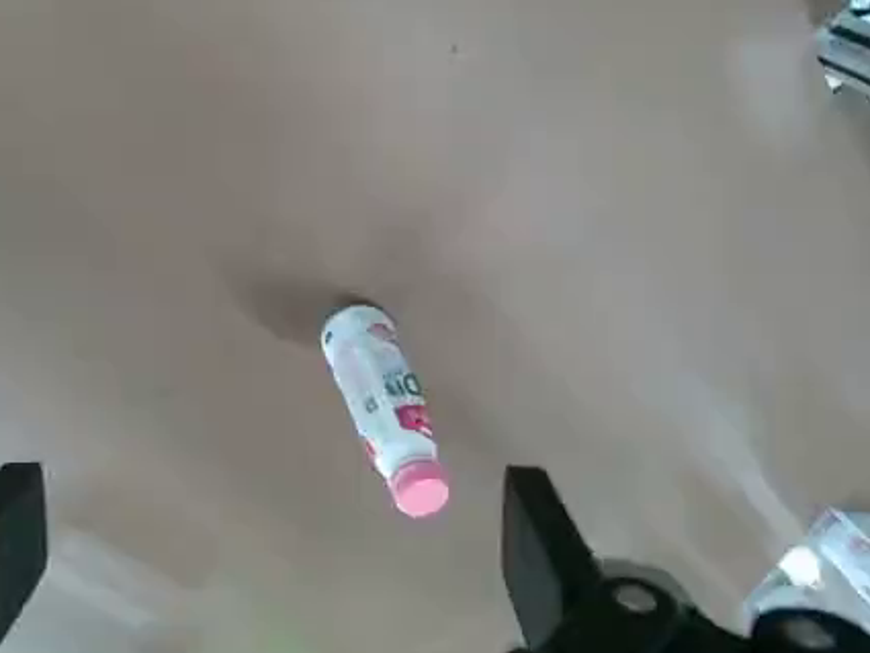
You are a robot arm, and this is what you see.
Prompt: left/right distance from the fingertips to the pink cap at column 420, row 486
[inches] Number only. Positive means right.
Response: 2.9

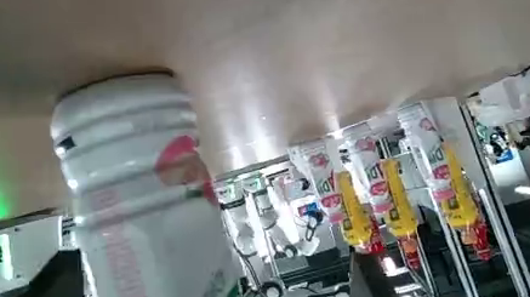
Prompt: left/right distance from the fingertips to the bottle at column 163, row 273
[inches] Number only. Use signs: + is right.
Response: -0.9

